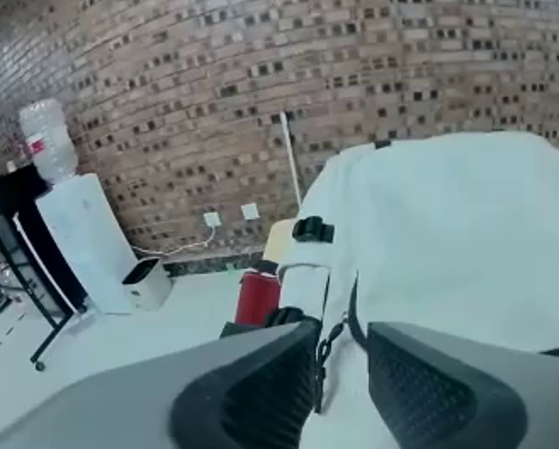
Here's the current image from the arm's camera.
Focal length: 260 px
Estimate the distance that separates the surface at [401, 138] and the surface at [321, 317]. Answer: 123.0 cm.
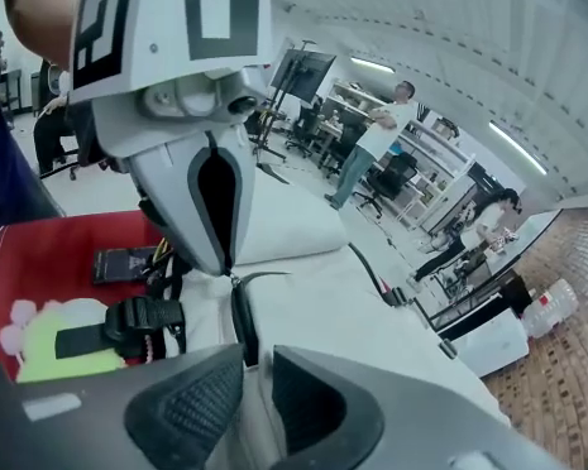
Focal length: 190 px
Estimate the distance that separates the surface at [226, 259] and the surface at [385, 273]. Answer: 226.7 cm.
